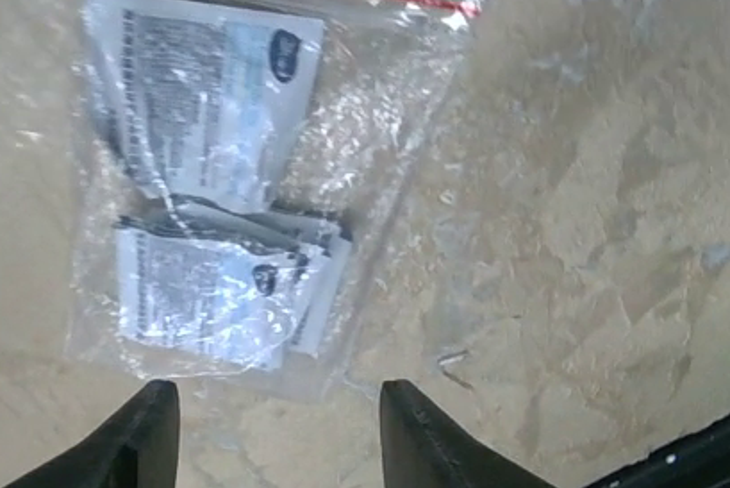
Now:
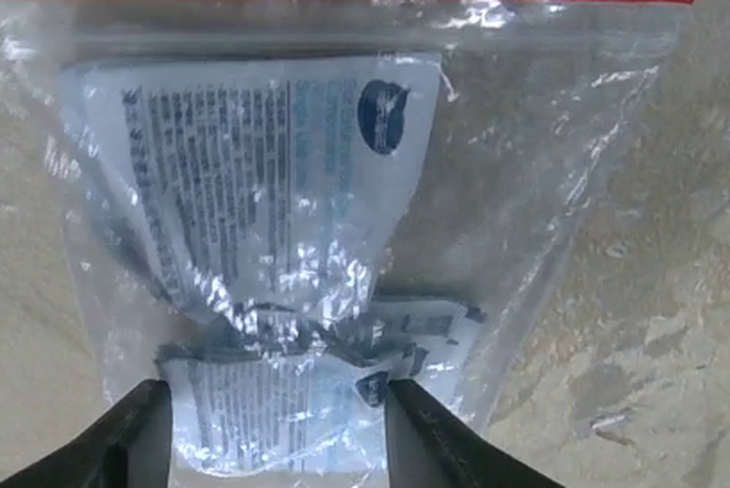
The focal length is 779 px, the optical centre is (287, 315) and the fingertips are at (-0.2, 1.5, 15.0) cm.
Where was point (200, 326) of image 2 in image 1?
[150, 201]
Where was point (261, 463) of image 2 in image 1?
[179, 338]
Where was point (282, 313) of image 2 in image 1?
[209, 208]
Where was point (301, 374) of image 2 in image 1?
[216, 258]
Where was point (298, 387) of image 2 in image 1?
[213, 268]
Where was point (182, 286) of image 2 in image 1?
[141, 164]
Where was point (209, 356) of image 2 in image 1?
[153, 230]
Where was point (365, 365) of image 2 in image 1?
[260, 255]
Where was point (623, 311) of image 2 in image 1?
[456, 253]
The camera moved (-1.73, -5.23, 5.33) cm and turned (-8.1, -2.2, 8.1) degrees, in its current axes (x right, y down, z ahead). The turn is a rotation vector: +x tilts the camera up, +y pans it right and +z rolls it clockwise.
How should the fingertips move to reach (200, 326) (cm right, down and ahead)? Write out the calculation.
In image 1: (150, 201)
Lens distortion: small
Without the rotation = (150, 201) rotated by (8.1, 2.2, -8.1) degrees = (154, 106)
Shift in y = 106 - 326 = -220 px
Pixels from centre = 106 - 315 = -209 px
Depth = (focal length × move down - pixels from centre × move ahead) / shift = (779 × (-5.23) - (-209) × 5.33) / (-220) = (-4074.17 - (-1113.97)) / (-220) = -2960.2 / (-220) = 13.5 cm
Right of the camera = (x - centre x) × depth / focal length = (200 - 287) × 13.5 / 779 = -1.5 cm
Down from the camera = (y - centre y) × depth / focal length = (326 - 315) × 13.5 / 779 = 0.2 cm
From the fingertips = (right, down, depth) - fingertips = (-1.5, 0.2, 13.5) - (-0.2, 1.5, 15.0) = (-1.3, -1.3, -1.5) cm
If I closed now, would that point be between the fingertips? no
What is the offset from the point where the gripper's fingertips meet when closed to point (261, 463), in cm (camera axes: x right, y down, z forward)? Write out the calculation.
In image 1: (179, 338)
Lens distortion: small
Without the rotation = (179, 338) rotated by (8.1, 2.2, -8.1) degrees = (205, 241)
Shift in y = 241 - 463 = -222 px
Pixels from centre = 241 - 315 = -74 px
Depth = (focal length × move down - pixels from centre × move ahead) / shift = (779 × (-5.23) - (-74) × 5.33) / (-222) = (-4074.17 - (-394.42)) / (-222) = -3679.75 / (-222) = 16.6 cm
Right of the camera = (x - centre x) × depth / focal length = (261 - 287) × 16.6 / 779 = -0.6 cm
Down from the camera = (y - centre y) × depth / focal length = (463 - 315) × 16.6 / 779 = 3.2 cm
From the fingertips = (right, down, depth) - fingertips = (-0.6, 3.2, 16.6) - (-0.2, 1.5, 15.0) = (-0.4, 1.7, 1.6) cm
If I closed now, would that point be between the fingertips? no
